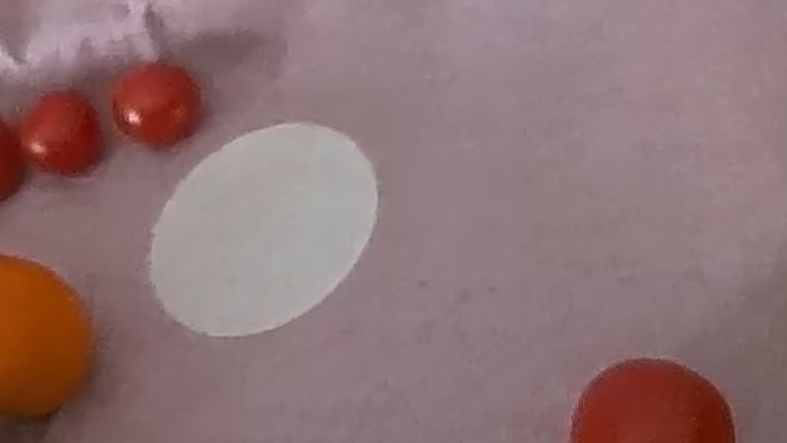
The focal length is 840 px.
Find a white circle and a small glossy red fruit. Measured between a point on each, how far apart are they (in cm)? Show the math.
White circle: at (263, 230), depth ≈ 22.7 cm
Small glossy red fruit: at (60, 133), depth ≈ 24.8 cm
Gap across the image ≈ 7.8 cm
Depth gap = 24.8 - 22.7 = 2.1 cm
Total distance = √(gap across the image² + depth gap²) = √(7.8² + 2.1²) = 8.1 cm
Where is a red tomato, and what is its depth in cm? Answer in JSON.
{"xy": [654, 426], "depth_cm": 14.4}
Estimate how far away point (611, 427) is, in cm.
14.8
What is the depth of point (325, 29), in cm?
24.4
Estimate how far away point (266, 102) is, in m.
0.252
